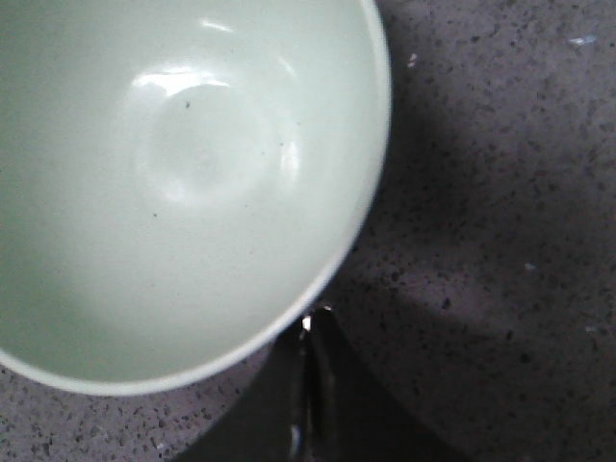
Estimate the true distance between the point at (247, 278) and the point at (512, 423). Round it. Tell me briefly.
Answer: Somewhere around 9 cm.
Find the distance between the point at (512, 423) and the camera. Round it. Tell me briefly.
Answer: 14 cm or so.
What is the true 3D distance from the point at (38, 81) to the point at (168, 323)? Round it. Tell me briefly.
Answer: 9 cm or so.
